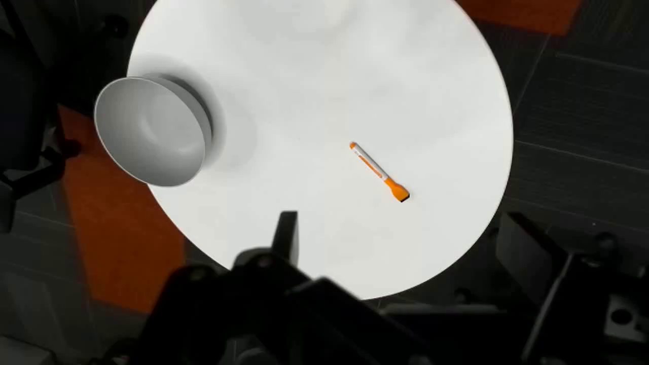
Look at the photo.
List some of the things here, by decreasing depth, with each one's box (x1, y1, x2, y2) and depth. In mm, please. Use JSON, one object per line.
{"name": "black office chair", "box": [0, 0, 128, 232], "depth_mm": 1098}
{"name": "gray bowl", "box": [94, 77, 211, 187], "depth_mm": 625}
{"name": "orange and white marker", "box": [350, 142, 410, 202], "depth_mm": 583}

